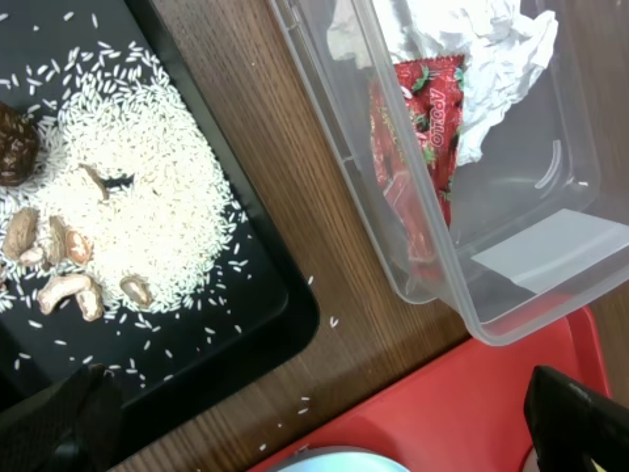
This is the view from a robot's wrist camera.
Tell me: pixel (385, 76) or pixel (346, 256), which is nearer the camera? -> pixel (385, 76)
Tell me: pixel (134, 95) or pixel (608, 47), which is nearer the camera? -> pixel (134, 95)
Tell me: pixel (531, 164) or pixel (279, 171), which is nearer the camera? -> pixel (279, 171)
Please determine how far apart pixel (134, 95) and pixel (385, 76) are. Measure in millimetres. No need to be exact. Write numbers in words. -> one hundred forty-six millimetres
